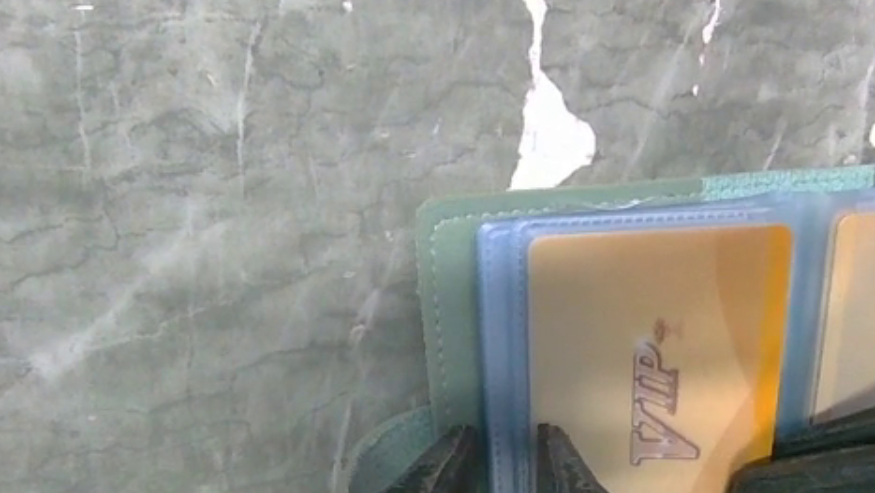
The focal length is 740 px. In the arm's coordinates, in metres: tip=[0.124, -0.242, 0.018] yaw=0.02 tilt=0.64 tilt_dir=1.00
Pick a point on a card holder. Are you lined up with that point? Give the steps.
Card holder: at (504, 332)
Spot straight below the gripper: (528, 434)
Gap right in the picture ≈ -0.005 m
Gap up in the picture ≈ 0.023 m
Picture right, in the arm's axes = (cos(yaw), sin(yaw)) = (cos(0.02), sin(0.02)) = (1.000, 0.020)
Picture up, in the arm's axes = (-sin(yaw), cos(yaw)) = (-0.020, 1.000)
Move = gap right × picture right + gap up × picture up = -0.005 × (1.000, 0.020) + 0.023 × (-0.020, 1.000) = (-0.005, 0.023) m
New position = tip + move = (0.124, -0.242) + (-0.005, 0.023) = (0.119, -0.219) m
Length of the move = √((-0.005)² + 0.023²) = 0.024 m
Lined up (within 0.02 m)? 0.024 ≥ 0.02, so no
